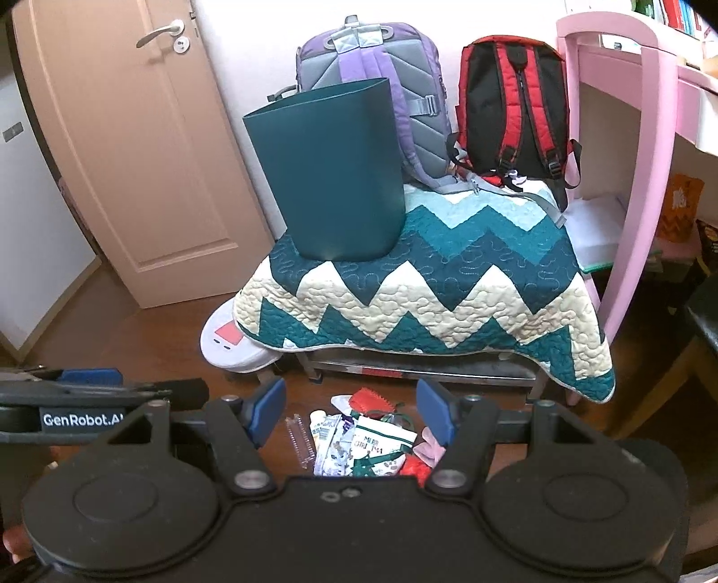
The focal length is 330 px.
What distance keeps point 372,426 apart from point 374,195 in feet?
1.60

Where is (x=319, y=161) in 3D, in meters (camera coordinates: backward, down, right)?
(-0.470, -0.213, -0.051)

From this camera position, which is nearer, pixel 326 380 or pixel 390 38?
pixel 390 38

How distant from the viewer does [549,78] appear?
0.54m

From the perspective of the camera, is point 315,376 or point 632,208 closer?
point 632,208

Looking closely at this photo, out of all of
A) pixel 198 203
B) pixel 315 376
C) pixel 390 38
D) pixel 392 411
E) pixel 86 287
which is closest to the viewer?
pixel 390 38

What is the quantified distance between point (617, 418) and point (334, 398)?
75.9 centimetres

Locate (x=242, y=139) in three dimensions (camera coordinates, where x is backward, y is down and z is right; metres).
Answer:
(-0.976, -0.543, -0.366)

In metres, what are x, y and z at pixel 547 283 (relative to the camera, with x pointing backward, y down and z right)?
(-0.469, -0.031, 0.308)

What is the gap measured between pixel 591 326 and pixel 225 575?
59.6cm

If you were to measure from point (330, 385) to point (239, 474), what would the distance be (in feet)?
2.88

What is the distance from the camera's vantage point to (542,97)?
56.9 centimetres

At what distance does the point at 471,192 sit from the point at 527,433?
737mm

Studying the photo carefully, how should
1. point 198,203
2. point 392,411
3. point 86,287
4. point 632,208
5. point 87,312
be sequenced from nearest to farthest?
point 632,208 → point 392,411 → point 198,203 → point 87,312 → point 86,287

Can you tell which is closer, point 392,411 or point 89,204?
point 392,411

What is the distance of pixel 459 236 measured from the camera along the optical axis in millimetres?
606

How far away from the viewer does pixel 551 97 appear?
562 mm

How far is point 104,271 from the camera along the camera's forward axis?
1.98 metres

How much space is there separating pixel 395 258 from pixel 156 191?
0.92 m

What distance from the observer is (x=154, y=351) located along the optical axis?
1.18 metres

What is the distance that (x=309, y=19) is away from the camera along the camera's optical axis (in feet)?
2.15

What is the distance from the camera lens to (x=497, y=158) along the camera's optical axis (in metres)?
0.69

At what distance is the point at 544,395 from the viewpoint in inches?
27.97
